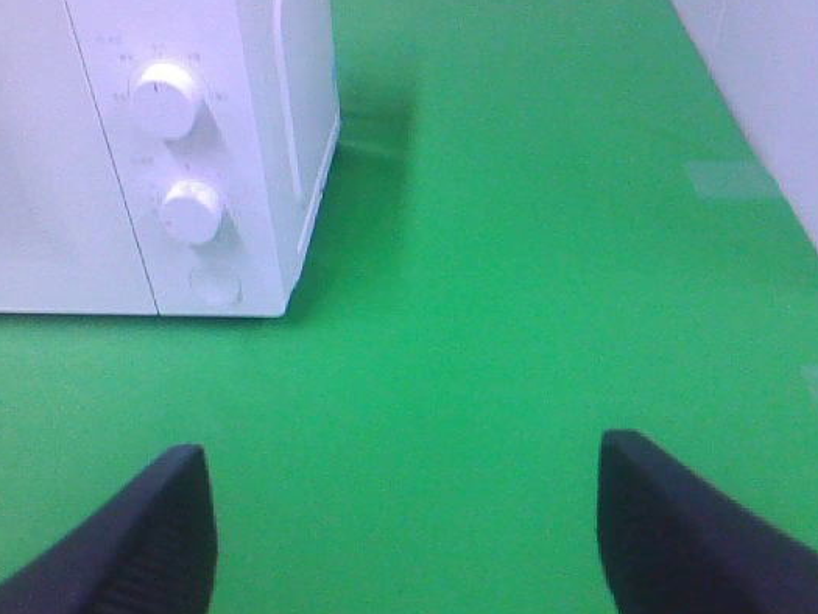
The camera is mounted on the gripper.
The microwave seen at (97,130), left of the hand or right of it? left
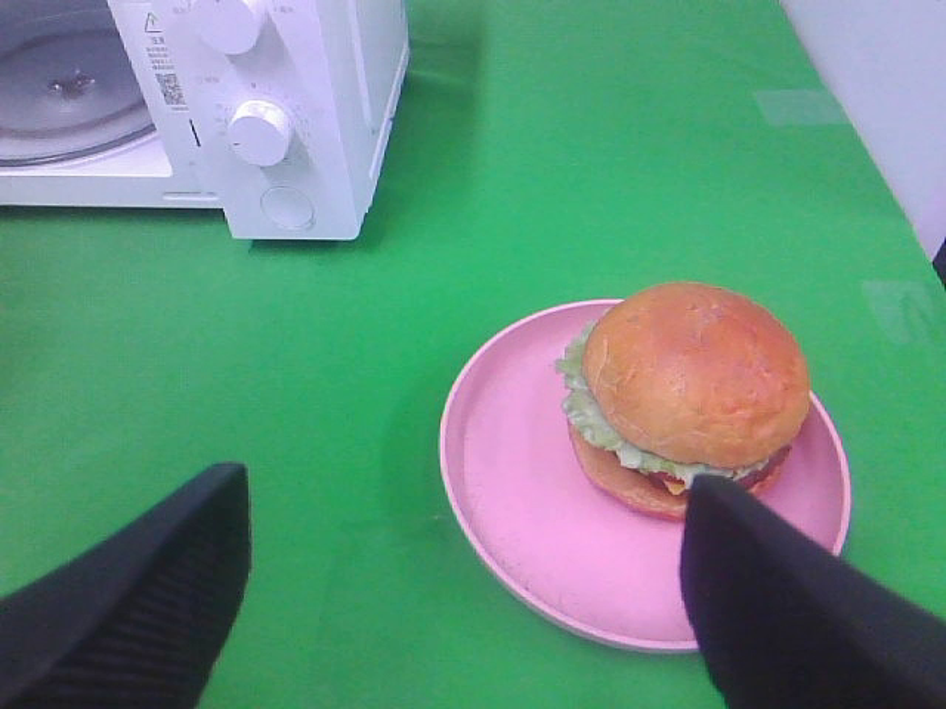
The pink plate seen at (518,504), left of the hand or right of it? right
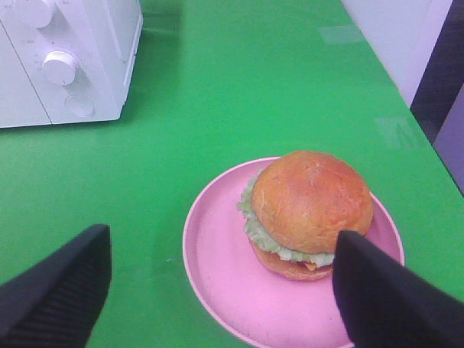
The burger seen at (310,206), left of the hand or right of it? right
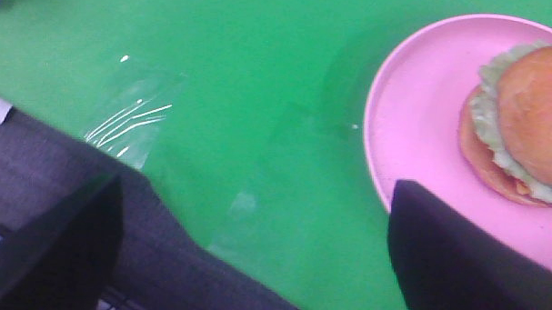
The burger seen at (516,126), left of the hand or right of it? right
